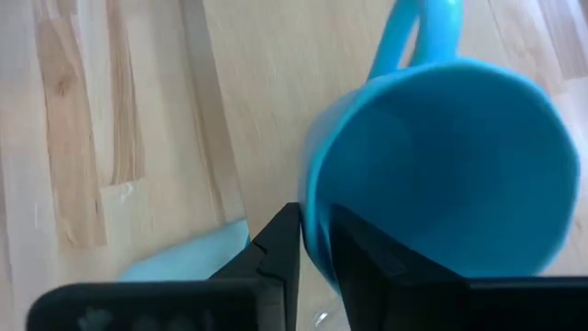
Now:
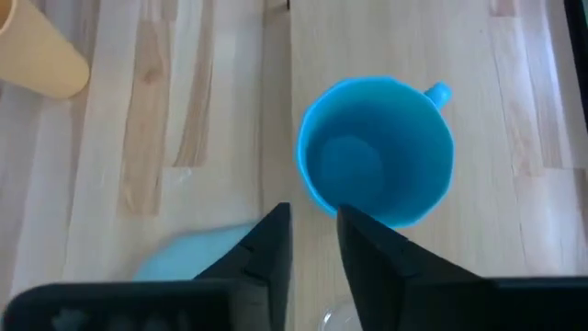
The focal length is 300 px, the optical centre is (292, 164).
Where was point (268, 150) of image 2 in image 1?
[214, 140]
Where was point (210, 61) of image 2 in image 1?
[126, 50]
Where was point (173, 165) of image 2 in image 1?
[110, 183]
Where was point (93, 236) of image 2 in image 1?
[39, 285]
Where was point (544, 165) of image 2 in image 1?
[565, 78]
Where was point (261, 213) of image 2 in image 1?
[222, 219]
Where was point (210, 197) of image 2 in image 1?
[160, 210]
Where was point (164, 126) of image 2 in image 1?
[91, 140]
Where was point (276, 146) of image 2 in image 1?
[222, 133]
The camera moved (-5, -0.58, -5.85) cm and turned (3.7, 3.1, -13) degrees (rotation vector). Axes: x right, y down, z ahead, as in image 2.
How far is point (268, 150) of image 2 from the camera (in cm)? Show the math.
Same point in image 1: (214, 140)
Lens distortion: small
Without the rotation = (214, 140) rotated by (-3.7, -3.1, 13) degrees = (202, 140)
Parallax in x = 202 − 268 = -66 px
Pixels from centre = 202 − 292 = -90 px
Depth = (focal length × move right − pixels from centre × move ahead) / parallax = (300 × (-5) − (-90) × (-5.85)) / (-66) = (-1500 − 526.5) / (-66) = -2026.5 / (-66) = 30.7 cm
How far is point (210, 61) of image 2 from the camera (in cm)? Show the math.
Same point in image 1: (126, 50)
Lens distortion: small
Without the rotation = (126, 50) rotated by (-3.7, -3.1, 13) degrees = (137, 33)
Parallax in x = 137 − 210 = -73 px
Pixels from centre = 137 − 292 = -155 px
Depth = (focal length × move right − pixels from centre × move ahead) / parallax = (300 × (-5) − (-155) × (-5.85)) / (-73) = (-1500 − 906.75) / (-73) = -2406.75 / (-73) = 33.0 cm
